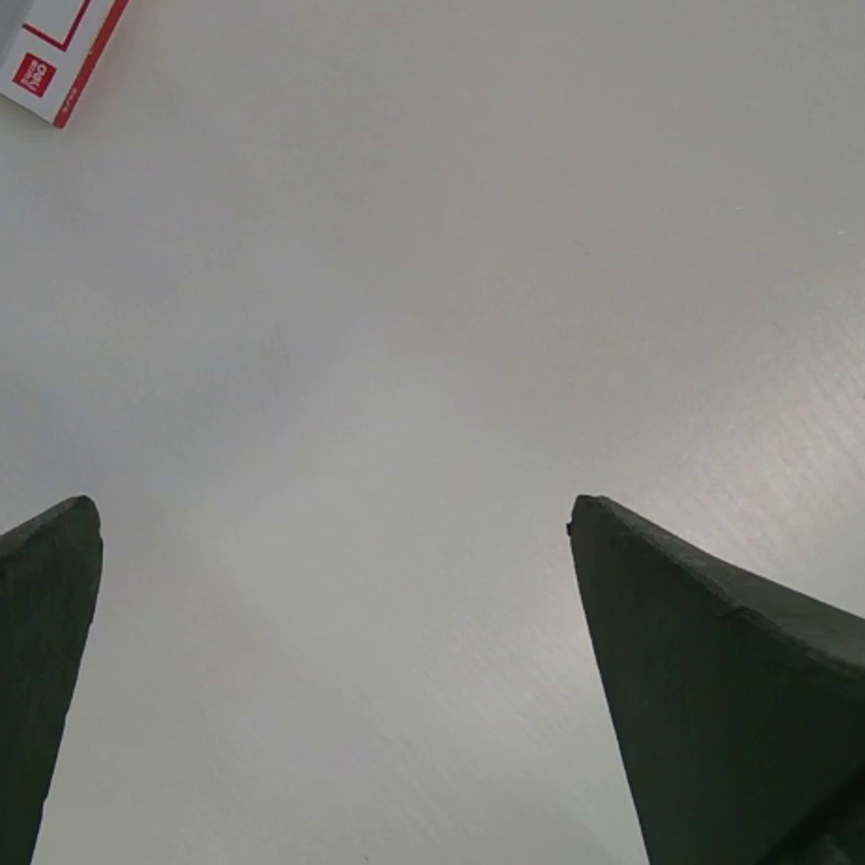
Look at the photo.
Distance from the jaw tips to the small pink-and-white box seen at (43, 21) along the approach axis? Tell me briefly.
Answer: 16.2 centimetres ahead.
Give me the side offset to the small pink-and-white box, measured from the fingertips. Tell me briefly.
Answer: Maybe 8.7 centimetres to the left.
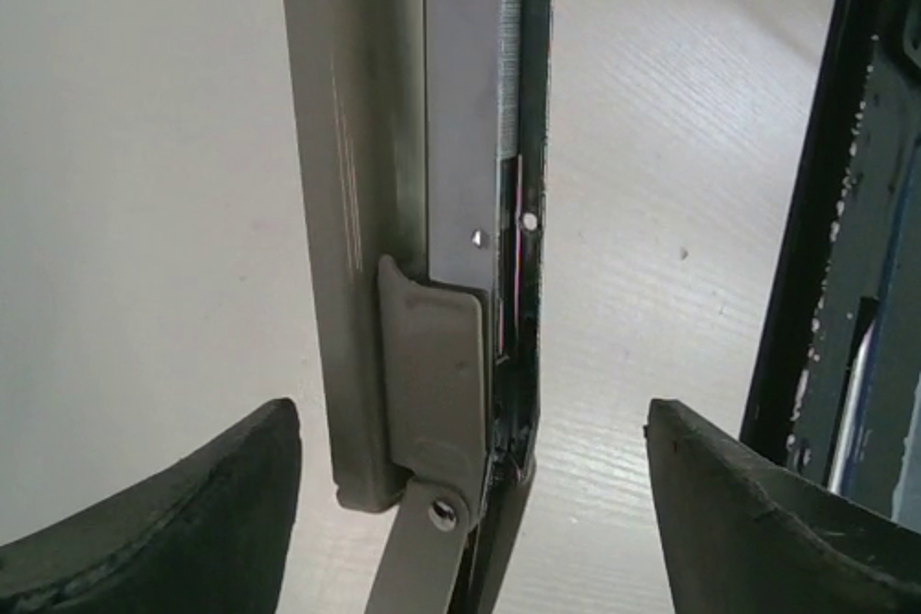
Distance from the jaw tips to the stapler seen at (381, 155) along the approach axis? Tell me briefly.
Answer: 2.1 centimetres ahead.
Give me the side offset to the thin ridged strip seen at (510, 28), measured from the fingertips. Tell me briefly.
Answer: Maybe 0.6 centimetres to the right.
